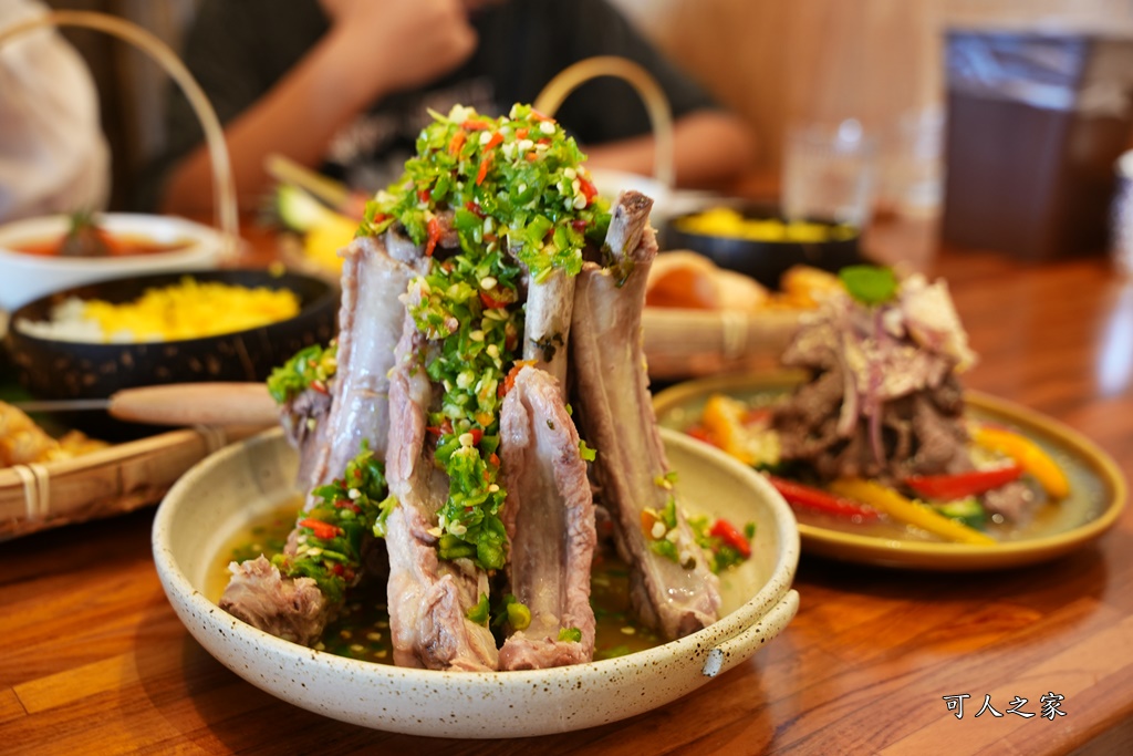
Q: Of the black bowl at <766, 250> and the white ceramic bowl at <470, 693>, which is a longer way from the camera?
1. the black bowl 2. the white ceramic bowl
A: 1
Q: Estimate the distance between the camera and the green herb garnish at <484, 281>.
1. 80cm 2. 53cm 3. 122cm
A: 2
Q: Please work out how wide the green herb garnish at <484, 281> is.
1. 8cm 2. 5cm
A: 1
Q: Figure out the length of the green herb garnish at <484, 281>.
1. 35cm 2. 16cm 3. 24cm
A: 2
